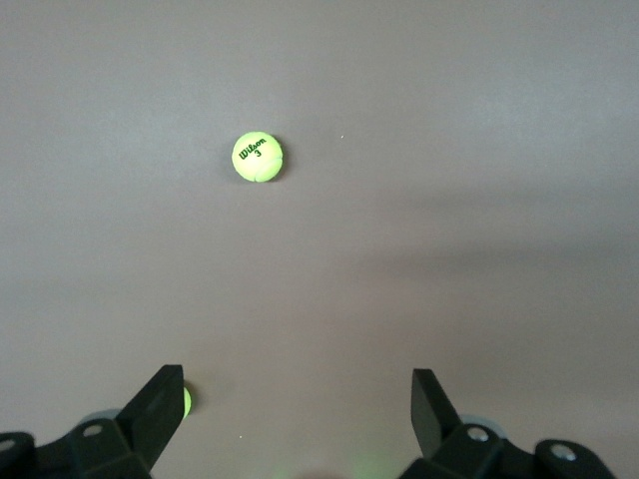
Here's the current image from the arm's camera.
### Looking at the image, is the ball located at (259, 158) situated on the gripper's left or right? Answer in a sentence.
In the photo, the ball located at (259, 158) is found to the left of the gripper.

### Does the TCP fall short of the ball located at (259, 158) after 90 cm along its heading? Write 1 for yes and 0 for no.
0

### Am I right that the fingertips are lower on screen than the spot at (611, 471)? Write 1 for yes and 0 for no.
0.

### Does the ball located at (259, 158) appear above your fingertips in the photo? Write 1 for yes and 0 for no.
1.

